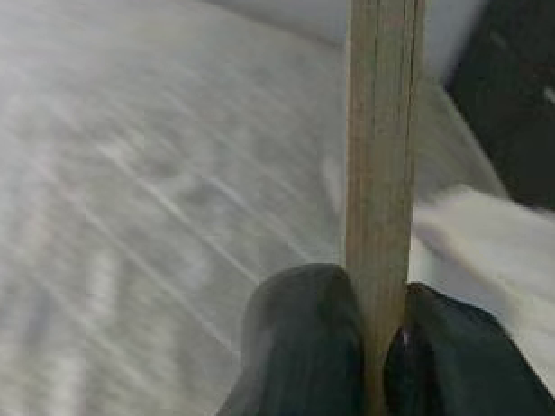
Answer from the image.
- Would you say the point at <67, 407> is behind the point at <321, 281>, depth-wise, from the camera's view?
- Yes
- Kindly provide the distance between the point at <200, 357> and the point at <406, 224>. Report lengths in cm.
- Looks like 54.0 centimeters.
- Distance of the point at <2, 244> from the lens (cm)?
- Somewhere near 64.5 centimeters.
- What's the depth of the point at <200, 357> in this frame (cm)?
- Close to 61.5 centimeters.
